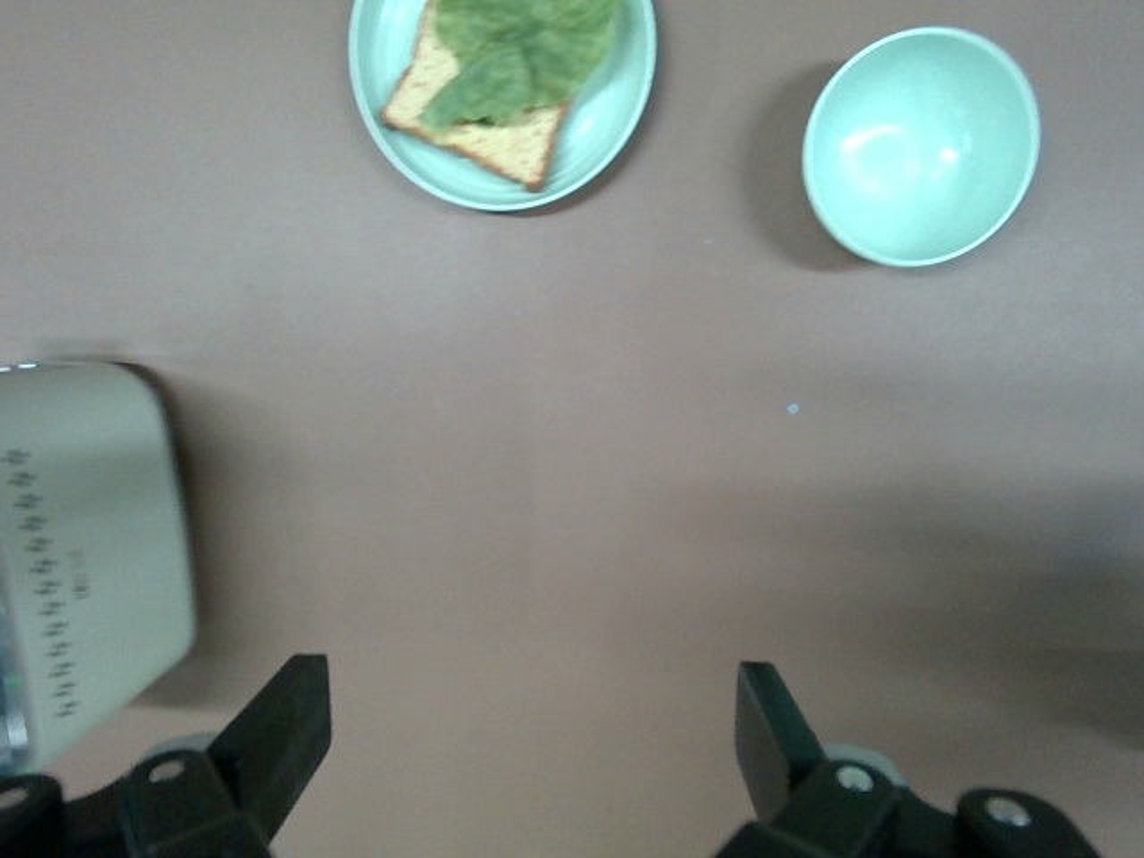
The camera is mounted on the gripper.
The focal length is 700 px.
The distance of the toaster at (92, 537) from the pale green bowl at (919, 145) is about 23.4 inches.
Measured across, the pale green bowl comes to 5.6 inches.
